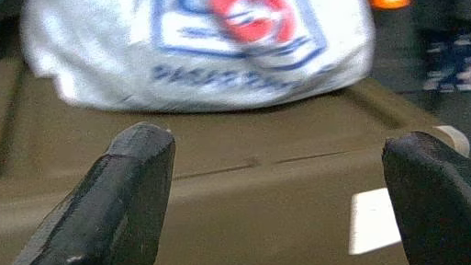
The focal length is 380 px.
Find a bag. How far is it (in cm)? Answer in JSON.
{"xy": [170, 9], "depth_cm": 29.6}
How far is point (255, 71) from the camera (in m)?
0.33
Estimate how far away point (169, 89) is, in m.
0.31
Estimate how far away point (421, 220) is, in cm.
8.3
